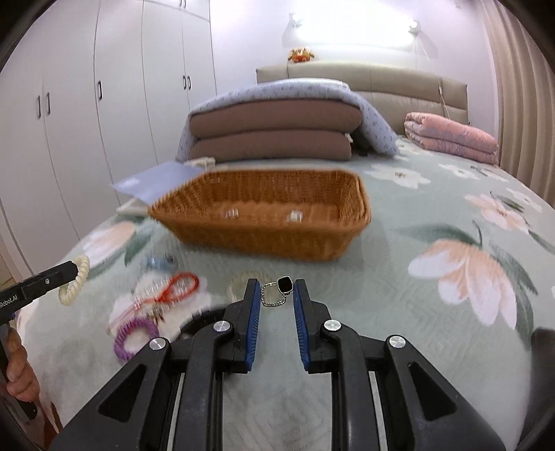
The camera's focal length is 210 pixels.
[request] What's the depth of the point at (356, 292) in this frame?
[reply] Approx. 19.7 cm.
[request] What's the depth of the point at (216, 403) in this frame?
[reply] Approx. 4.3 cm.
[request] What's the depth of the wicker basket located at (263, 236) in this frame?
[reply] Approx. 22.4 cm.
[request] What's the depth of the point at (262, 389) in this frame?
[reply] Approx. 12.4 cm.
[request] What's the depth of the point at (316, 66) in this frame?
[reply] Approx. 132.1 cm.
